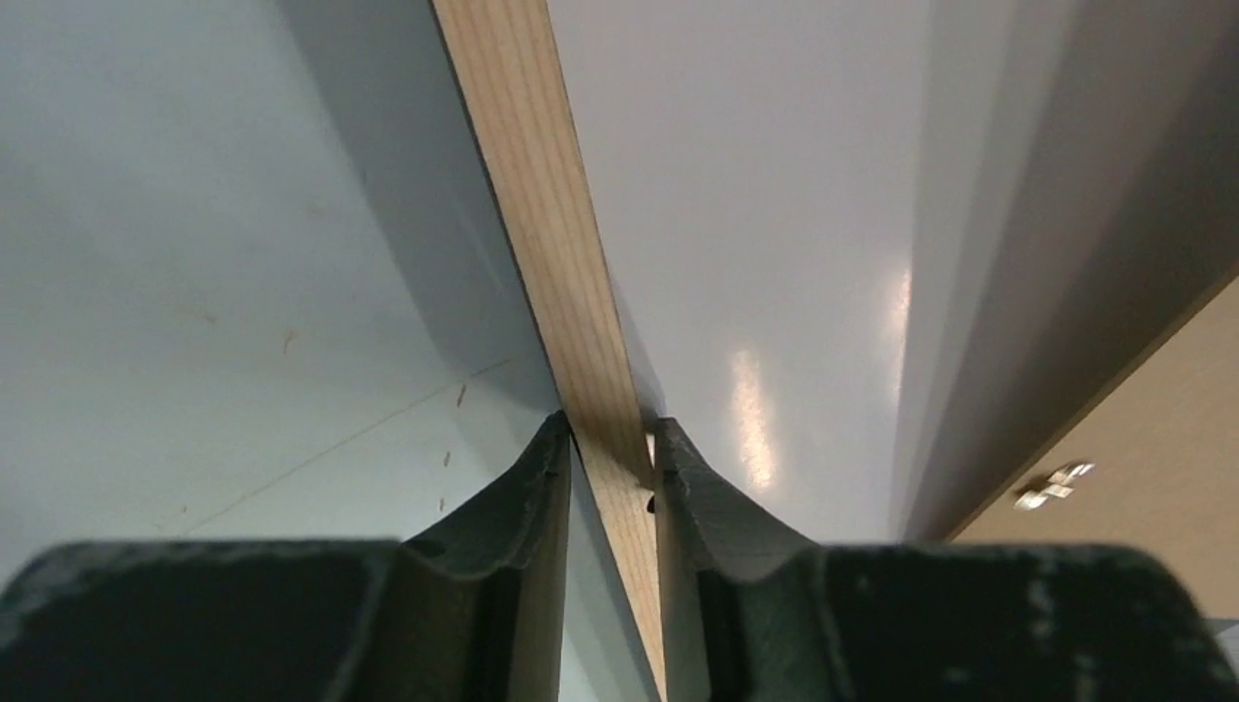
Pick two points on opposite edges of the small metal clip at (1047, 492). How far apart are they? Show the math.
Actual span: about 2.6 cm
Edge pixels: (1022, 509), (1092, 464)
Span in pixels = sqrt((1092 - 1022)^2 + (509 - 464)^2) = 83 px
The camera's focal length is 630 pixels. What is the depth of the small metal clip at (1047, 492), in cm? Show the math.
Distance from the camera = focal length * actual span / span in pixels = 630 * 2.6 / 83 = 19.7 cm
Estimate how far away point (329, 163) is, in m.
0.108
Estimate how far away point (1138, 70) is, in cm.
14.3
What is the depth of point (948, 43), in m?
0.130
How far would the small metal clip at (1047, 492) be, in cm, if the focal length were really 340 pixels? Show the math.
Distance from the camera = focal length * actual span / span in pixels = 340 * 2.6 / 83 = 10.7 cm
